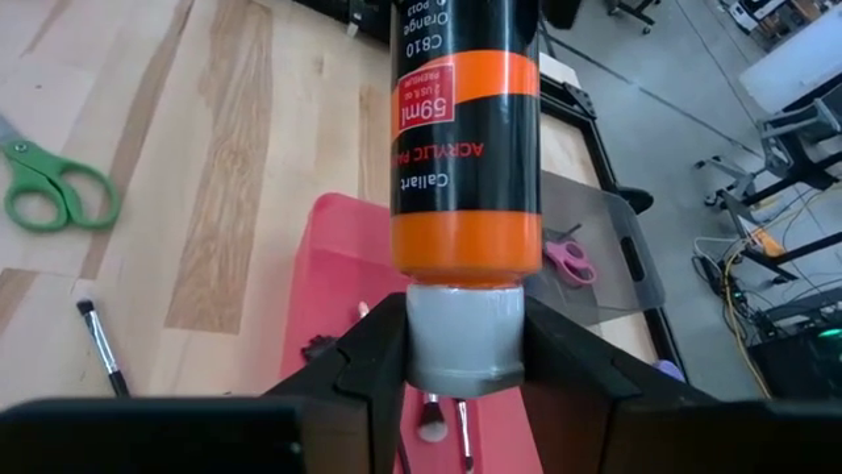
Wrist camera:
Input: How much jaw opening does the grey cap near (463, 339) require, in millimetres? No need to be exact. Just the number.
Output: 23
